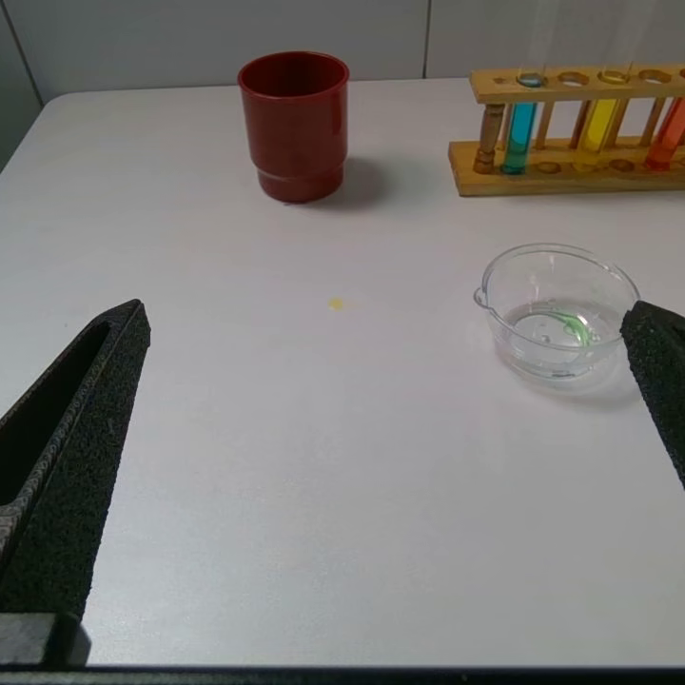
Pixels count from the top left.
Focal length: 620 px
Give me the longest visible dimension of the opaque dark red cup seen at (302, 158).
About 11.6 centimetres

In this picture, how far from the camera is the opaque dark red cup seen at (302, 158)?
About 45.6 centimetres

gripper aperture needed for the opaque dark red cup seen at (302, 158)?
About 7.3 centimetres

